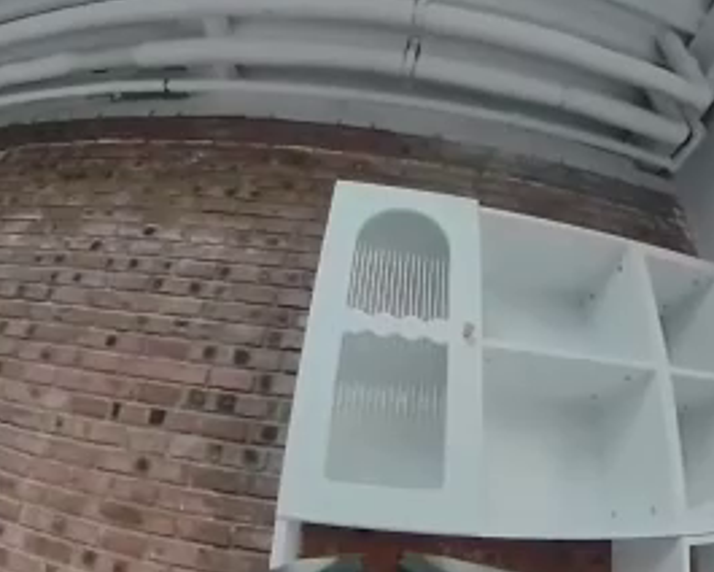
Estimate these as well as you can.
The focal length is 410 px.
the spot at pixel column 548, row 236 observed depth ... 35 in
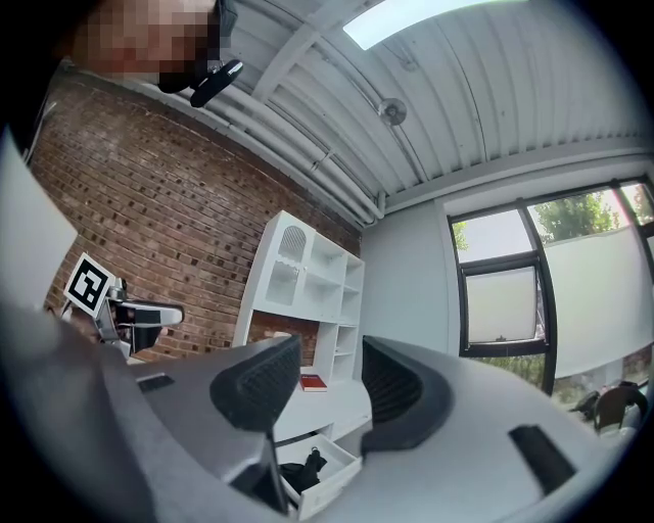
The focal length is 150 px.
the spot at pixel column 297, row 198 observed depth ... 61 in
